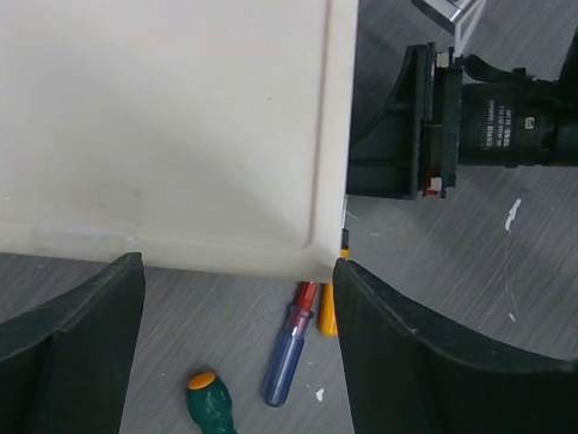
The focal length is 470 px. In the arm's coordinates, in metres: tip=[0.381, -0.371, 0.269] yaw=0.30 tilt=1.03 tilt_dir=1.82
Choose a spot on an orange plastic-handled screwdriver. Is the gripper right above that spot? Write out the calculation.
Orange plastic-handled screwdriver: at (324, 322)
Going straight down, the gripper lands at: (236, 264)
Offset right in the image: about 0.089 m
Offset up in the image: about -0.039 m
Image right, in the arm's axes = (cos(yaw), sin(yaw)) = (cos(0.30), sin(0.30)) = (0.955, 0.296)
Image up, in the arm's axes = (-sin(yaw), cos(yaw)) = (-0.296, 0.955)
Move = offset right * image right + offset up * image up = 0.089 * (0.955, 0.296) + (-0.039) * (-0.296, 0.955) = (0.097, -0.011) m
Goal = tip + move = (0.381, -0.371) + (0.097, -0.011) = (0.478, -0.382) m
Distance to move = sqrt(0.097^2 + (-0.011)^2) = 0.098 m
Lined up (within 0.02 m)? 0.098 >= 0.02, so no
